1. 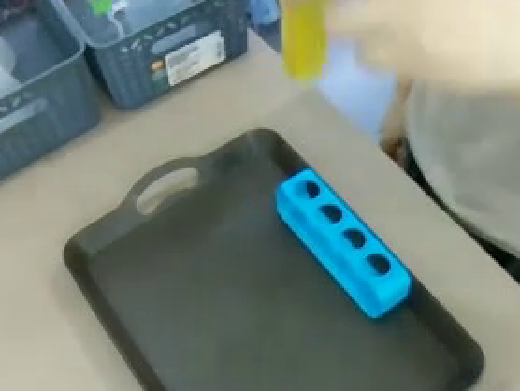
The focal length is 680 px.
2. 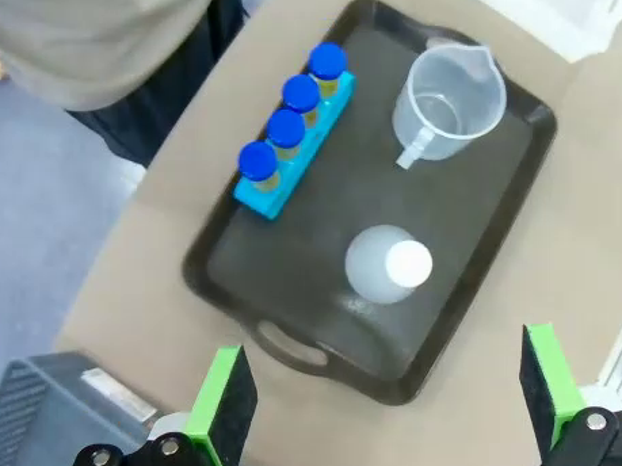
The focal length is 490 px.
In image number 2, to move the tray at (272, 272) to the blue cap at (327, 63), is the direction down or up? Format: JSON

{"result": "up"}

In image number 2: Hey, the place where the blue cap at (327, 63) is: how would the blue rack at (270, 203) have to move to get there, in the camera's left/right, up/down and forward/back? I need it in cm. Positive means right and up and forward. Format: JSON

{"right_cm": 5.7, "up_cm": 12.8, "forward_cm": -4.3}

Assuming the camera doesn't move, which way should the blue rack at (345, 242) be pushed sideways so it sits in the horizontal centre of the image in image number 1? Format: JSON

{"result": "left"}

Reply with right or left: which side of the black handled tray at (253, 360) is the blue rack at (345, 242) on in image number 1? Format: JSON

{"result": "right"}

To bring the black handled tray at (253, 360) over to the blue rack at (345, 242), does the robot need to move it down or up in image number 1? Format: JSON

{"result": "up"}

